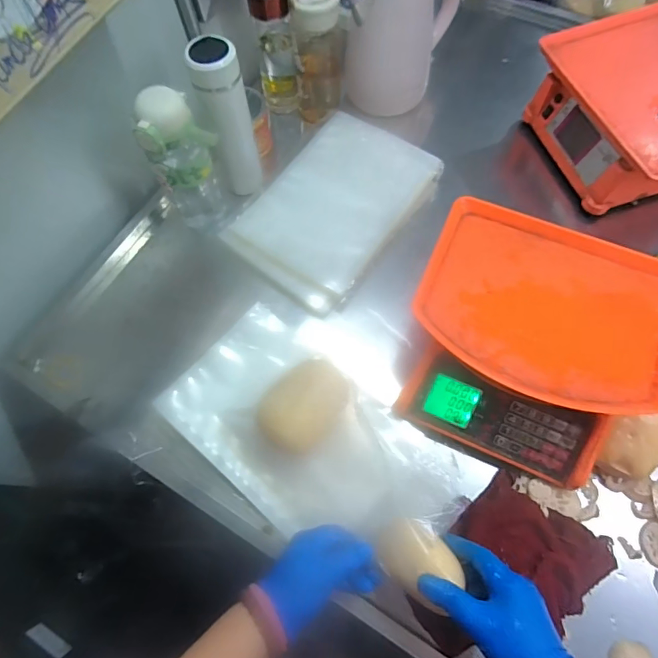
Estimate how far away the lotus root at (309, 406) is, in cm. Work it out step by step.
Edges: (339, 370), (268, 441)
Actual span: about 12.4 cm
Span in pixels = sqrt((339 - 268)^2 + (441 - 370)^2) = 100 px
Focal length: about 430 px
Depth = focal length * actual span / span in pixels = 430 * 12.4 / 100 = 53.3 cm
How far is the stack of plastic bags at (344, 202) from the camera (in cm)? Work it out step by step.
Edges: (391, 133), (269, 280)
Actual span: about 30.5 cm
Span in pixels = sqrt((391 - 269)^2 + (280 - 133)^2) = 191 px
Depth = focal length * actual span / span in pixels = 430 * 30.5 / 191 = 68.7 cm
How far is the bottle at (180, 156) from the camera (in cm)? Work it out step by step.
Edges: (144, 88), (223, 215)
Actual span: about 21.6 cm
Span in pixels = sqrt((223 - 144)^2 + (215 - 88)^2) = 150 px
Depth = focal length * actual span / span in pixels = 430 * 21.6 / 150 = 61.9 cm
